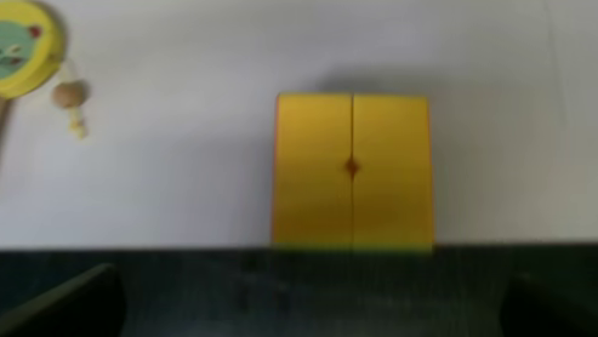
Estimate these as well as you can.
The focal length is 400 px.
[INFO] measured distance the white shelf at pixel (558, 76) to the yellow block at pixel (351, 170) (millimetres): 146
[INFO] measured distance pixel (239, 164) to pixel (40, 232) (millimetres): 95
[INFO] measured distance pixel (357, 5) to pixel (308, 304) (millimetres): 182
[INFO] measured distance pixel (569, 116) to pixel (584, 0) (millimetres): 65
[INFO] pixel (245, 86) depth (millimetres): 193
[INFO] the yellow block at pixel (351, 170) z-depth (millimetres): 111
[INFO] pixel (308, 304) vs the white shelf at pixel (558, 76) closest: white shelf at pixel (558, 76)
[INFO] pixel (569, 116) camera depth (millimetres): 185
